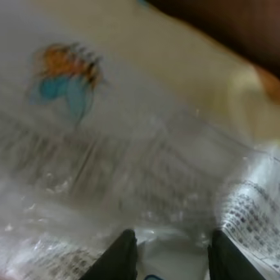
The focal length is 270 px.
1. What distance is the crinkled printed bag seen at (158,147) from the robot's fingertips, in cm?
4.4 cm away.
